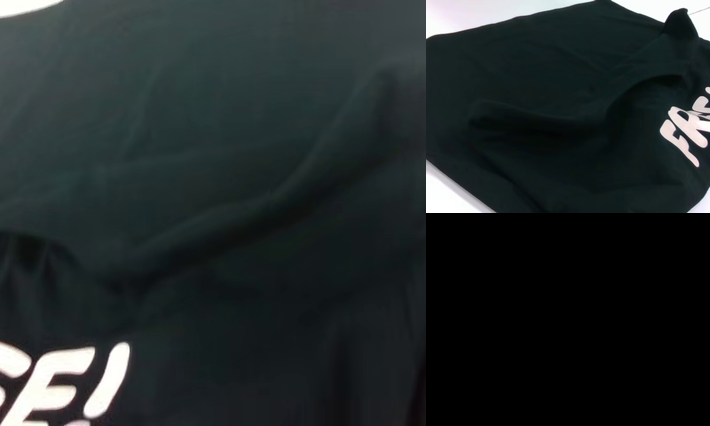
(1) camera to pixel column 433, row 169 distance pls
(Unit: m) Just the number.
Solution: 0.240
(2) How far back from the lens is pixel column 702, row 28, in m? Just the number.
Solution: 0.563
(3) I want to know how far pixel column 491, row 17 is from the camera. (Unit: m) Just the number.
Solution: 0.520
